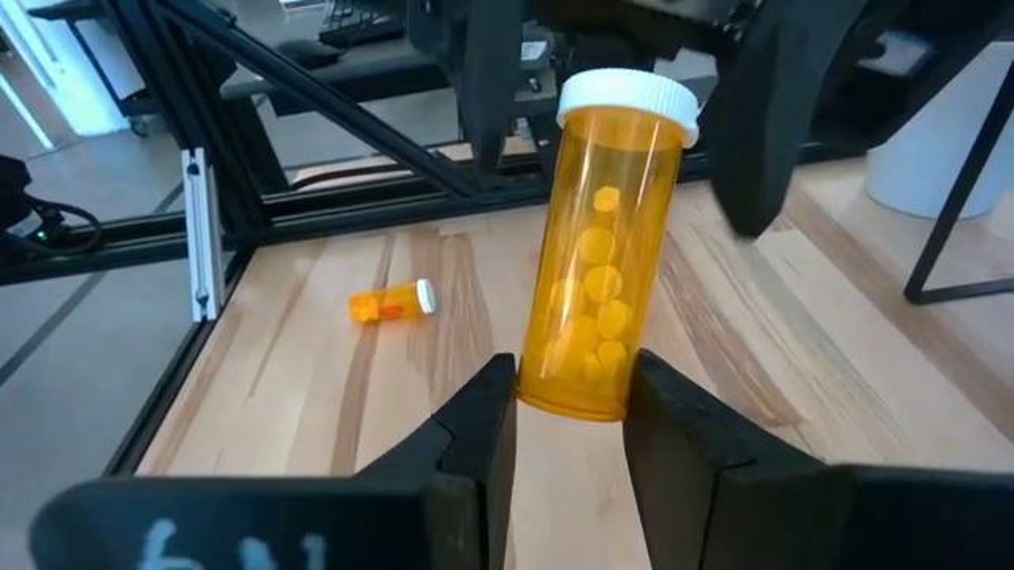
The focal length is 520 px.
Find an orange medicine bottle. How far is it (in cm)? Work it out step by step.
Pixel: (628, 110)
Endpoints: (579, 416), (636, 71)
Span in pixels = sqrt((636 - 579)**2 + (416 - 71)**2) = 350 px
True span ~ 6.6 cm
Depth = focal length * true span / span in pixels = 520 * 6.6 / 350 = 9.8 cm
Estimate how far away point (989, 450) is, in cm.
26.7
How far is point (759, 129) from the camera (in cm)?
11.7
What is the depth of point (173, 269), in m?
0.510
